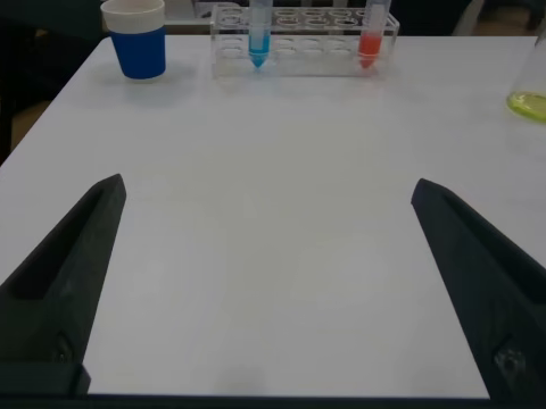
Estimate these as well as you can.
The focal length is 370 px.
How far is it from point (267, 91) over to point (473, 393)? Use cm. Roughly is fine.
It's about 38 cm.
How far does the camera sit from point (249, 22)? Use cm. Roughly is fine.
46 cm from the camera.
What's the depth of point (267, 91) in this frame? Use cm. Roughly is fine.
Close to 48 cm.
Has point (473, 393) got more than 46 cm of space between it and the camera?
no
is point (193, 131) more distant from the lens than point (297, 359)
yes
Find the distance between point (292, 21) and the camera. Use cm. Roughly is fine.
Around 51 cm.
